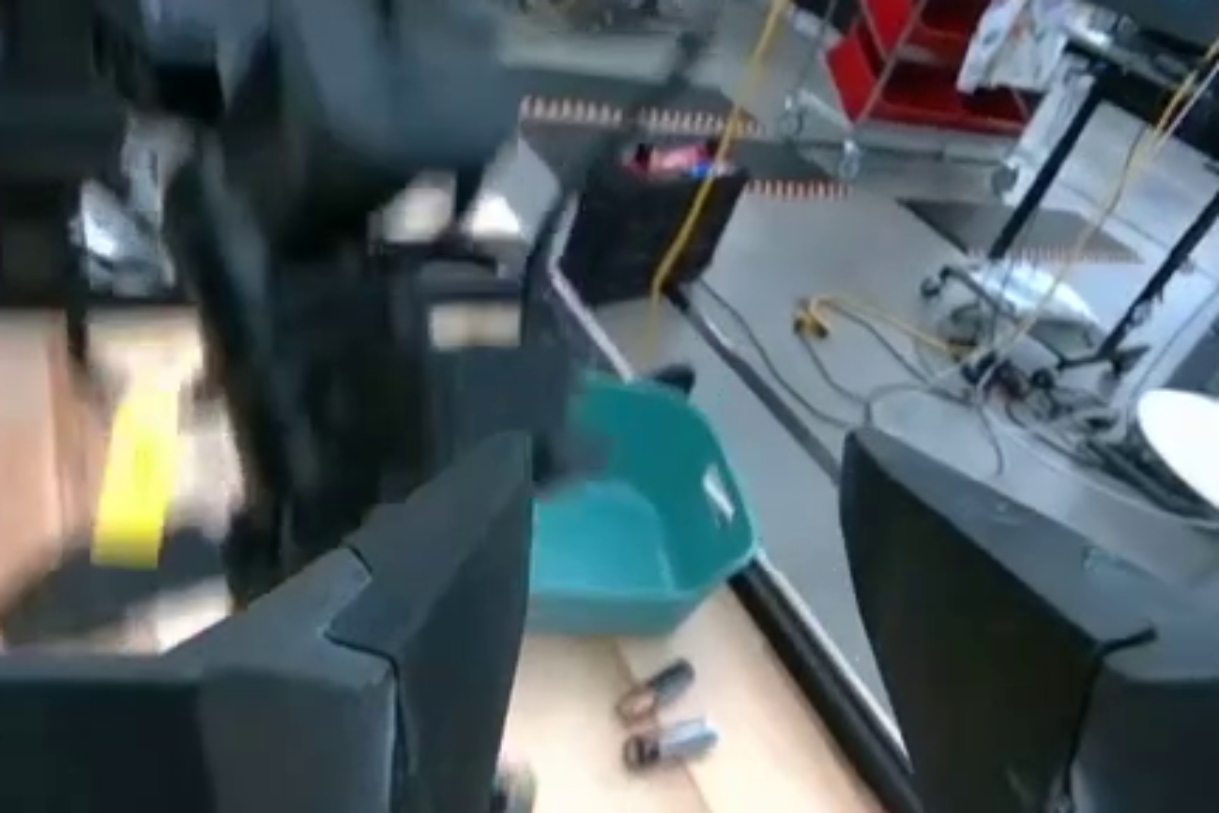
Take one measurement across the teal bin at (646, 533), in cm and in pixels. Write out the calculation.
Actual size ≈ 15.5 cm
Edges: (638, 634), (652, 384)
Size in pixels = √((652 - 638)² + (634 - 384)²) = 250 px
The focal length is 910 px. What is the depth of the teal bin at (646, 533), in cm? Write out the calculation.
Depth = focal length · actual size / size in pixels = 910 · 15.5 / 250 = 56.4 cm
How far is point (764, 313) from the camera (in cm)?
284.2
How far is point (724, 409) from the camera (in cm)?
232.6
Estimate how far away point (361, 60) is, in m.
0.210
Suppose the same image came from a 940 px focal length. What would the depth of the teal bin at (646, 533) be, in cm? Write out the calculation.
Depth = focal length · actual size / size in pixels = 940 · 15.5 / 250 = 58.3 cm
